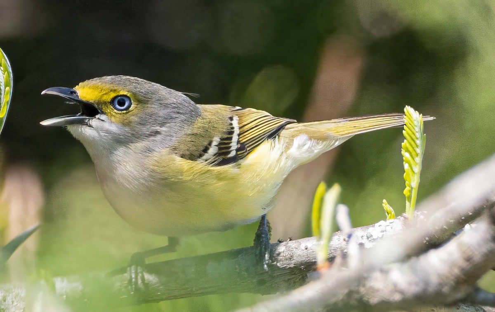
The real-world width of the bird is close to 1.7 inches.
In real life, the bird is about 4.6 inches long.
